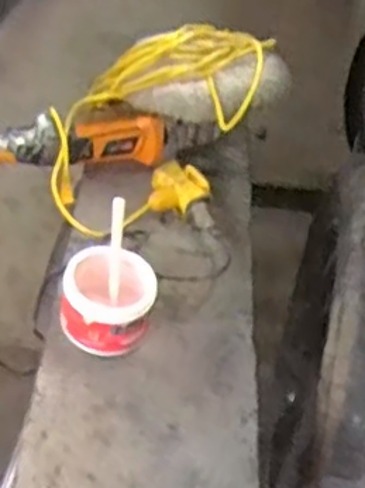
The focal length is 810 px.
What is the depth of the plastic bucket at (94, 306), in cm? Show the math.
Edges: (107, 245), (107, 357)
Actual size: about 13.0 cm
Size in pixels = 357 - 245 = 112 px
Depth = focal length * actual size / size in pixels = 810 * 13.0 / 112 = 94.0 cm
